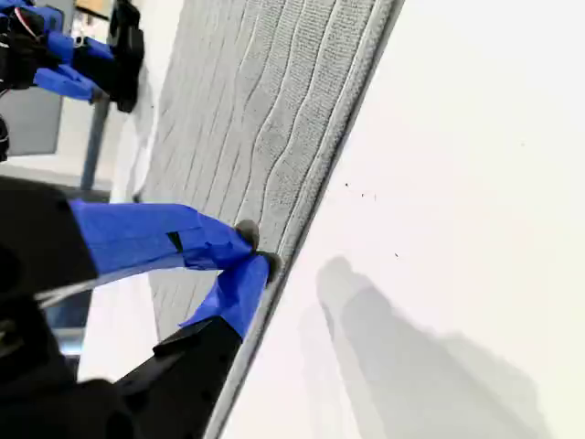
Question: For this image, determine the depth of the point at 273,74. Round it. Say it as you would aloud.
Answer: Twenty centimetres

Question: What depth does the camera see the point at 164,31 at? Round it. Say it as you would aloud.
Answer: Forty-five centimetres

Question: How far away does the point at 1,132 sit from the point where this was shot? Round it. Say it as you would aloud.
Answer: Forty-six centimetres

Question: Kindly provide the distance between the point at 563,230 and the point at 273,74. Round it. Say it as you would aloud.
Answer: Fifteen centimetres

